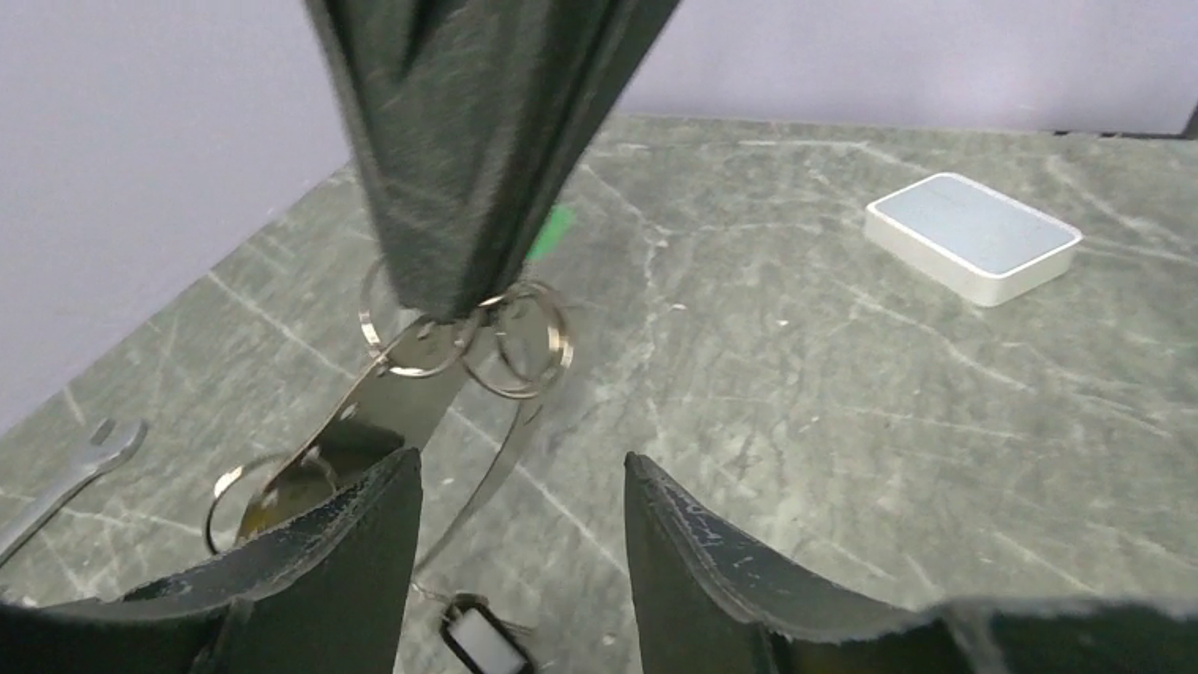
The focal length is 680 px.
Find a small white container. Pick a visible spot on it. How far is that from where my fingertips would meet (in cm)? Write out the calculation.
Where the fingertips would meet: at (521, 463), depth ≈ 14.9 cm
Small white container: at (990, 245), depth ≈ 40.1 cm
Ahead = object depth - fingertip depth = 40.1 - 14.9 = 25.2 cm
Right of the fingertips ≈ 26.8 cm
Down from the fingertips ≈ -9.9 cm
Straight-line distance = √(ahead² + right² + down²) = √(25.2² + 26.8² + (-9.9)²) = 38.1 cm
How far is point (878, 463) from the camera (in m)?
0.34
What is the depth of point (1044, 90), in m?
0.54
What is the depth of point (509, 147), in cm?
9.4
